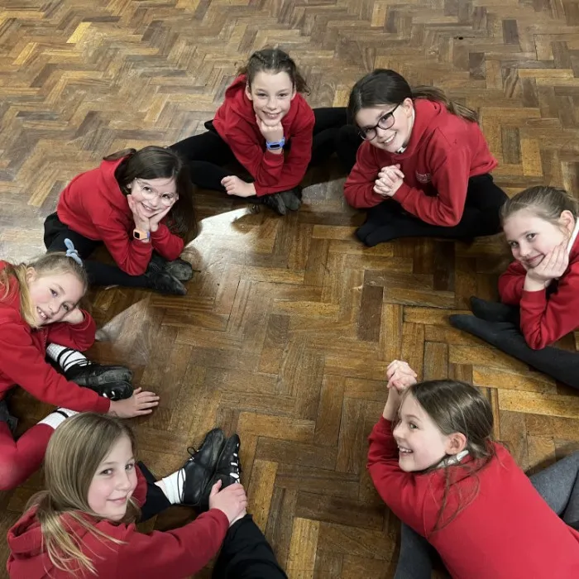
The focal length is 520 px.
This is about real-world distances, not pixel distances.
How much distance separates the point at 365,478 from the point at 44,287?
1088mm

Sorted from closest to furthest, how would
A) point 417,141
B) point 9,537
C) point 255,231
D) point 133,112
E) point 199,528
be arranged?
point 9,537 < point 199,528 < point 417,141 < point 255,231 < point 133,112

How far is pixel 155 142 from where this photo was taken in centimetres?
240

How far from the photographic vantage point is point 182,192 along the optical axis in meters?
1.78

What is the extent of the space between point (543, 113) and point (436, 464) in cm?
181

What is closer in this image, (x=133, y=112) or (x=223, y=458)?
(x=223, y=458)

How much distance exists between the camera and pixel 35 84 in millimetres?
2727

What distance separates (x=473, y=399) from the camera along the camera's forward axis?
123 cm

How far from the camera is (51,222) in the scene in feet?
6.45

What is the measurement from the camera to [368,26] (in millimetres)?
2846

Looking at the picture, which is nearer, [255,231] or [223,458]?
[223,458]

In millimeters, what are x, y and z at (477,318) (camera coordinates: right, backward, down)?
(641, -1755, 97)

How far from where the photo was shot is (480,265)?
75.7 inches

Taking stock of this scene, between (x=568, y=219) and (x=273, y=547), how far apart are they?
125 centimetres

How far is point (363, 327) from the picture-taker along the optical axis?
1.80 metres

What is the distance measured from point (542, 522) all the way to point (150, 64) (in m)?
2.71

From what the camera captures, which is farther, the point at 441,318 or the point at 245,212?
the point at 245,212

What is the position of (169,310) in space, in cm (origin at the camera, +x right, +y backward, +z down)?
(-44, -190, 8)

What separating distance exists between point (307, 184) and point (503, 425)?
1.23 m

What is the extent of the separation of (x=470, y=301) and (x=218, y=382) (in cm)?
93

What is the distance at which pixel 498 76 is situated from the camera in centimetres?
250

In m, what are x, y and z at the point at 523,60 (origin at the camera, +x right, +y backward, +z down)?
(1.16, -2.55, -1.13)

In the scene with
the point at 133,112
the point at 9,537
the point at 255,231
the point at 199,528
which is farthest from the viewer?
the point at 133,112
